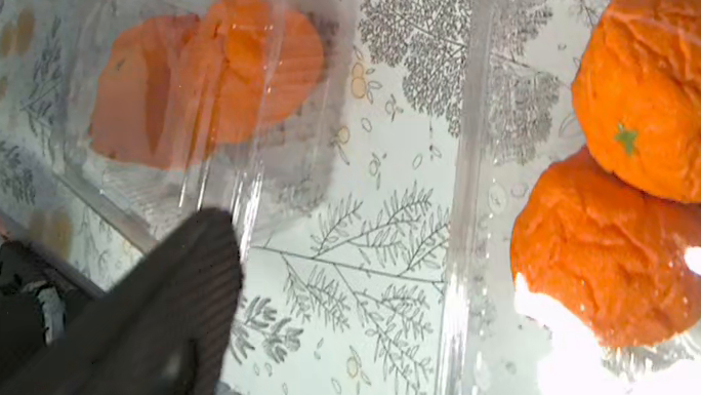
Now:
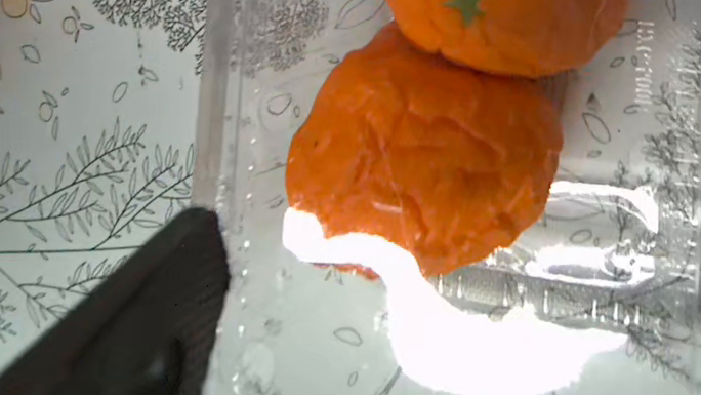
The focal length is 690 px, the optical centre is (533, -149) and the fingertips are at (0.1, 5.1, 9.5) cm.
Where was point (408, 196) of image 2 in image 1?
[585, 279]
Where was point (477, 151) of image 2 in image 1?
[634, 254]
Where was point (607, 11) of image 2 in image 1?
out of view
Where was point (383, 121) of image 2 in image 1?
[569, 218]
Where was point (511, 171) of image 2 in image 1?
[661, 275]
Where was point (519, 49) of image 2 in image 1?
[668, 180]
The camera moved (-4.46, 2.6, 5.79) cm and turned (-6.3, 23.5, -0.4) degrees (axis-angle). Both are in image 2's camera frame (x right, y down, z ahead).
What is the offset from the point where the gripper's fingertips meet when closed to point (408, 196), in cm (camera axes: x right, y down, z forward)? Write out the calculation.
In image 1: (585, 279)
Lens distortion: small
Corrected for the turn = (585, 279) rotated by (6.3, -23.5, 0.4) degrees = (296, 199)
Parallax in x = 296 - 408 = -112 px
Pixels from centre = 296 - 533 = -237 px
Depth = (focal length × move right - pixels from centre × move ahead) / parallax = (690 × (-4.46) - (-237) × 5.79) / (-112) = (-3077.4 - (-1372.23)) / (-112) = -1705.17 / (-112) = 15.2 cm
Right of the camera ≈ -2.8 cm
Down from the camera ≈ 7.1 cm
Offset = (right, down, depth) - fingertips = (-2.8, 7.1, 15.2) - (0.1, 5.1, 9.5) = (-2.9, 2.0, 5.7) cm
If I closed now, would that point be between the fingertips? no
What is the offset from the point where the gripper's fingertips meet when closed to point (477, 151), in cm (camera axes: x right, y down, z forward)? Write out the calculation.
In image 1: (634, 254)
Lens distortion: small
Corrected for the turn = (634, 254) rotated by (6.3, -23.5, 0.4) degrees = (345, 166)
Parallax in x = 345 - 477 = -132 px
Pixels from centre = 345 - 533 = -188 px
Depth = (focal length × move right - pixels from centre × move ahead) / parallax = (690 × (-4.46) - (-188) × 5.79) / (-132) = (-3077.4 - (-1088.52)) / (-132) = -1988.88 / (-132) = 15.1 cm
Right of the camera ≈ -1.2 cm
Down from the camera ≈ 6.1 cm
Offset = (right, down, depth) - fingertips = (-1.2, 6.1, 15.1) - (0.1, 5.1, 9.5) = (-1.3, 1.0, 5.6) cm
If I closed now, would that point be between the fingertips? no
